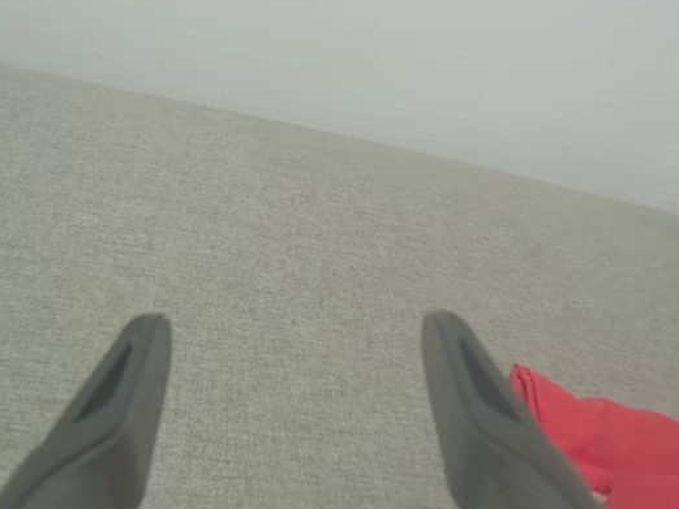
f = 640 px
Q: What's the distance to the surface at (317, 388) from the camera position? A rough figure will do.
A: 0.26 m
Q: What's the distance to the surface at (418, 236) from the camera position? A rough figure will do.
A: 0.38 m
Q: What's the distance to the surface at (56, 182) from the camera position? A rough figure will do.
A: 0.32 m
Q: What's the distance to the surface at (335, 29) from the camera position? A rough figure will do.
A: 0.61 m
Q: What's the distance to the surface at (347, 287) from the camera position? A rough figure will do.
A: 0.32 m
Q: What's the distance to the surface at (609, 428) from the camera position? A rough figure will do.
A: 0.27 m
